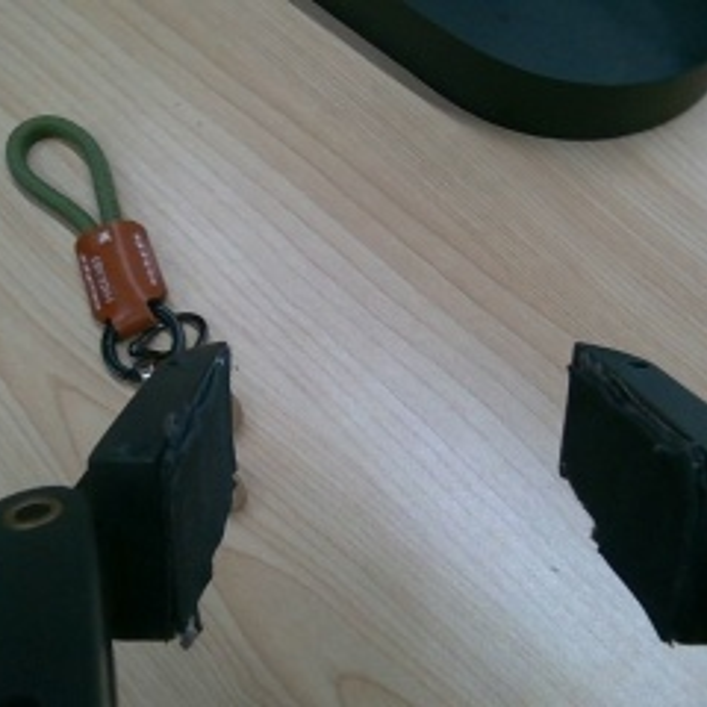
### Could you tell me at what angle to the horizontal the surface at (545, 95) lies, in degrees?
87

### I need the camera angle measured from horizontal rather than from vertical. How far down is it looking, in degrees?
68

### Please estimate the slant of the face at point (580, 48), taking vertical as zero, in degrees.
90

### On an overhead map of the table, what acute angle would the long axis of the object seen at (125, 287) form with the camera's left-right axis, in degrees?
58

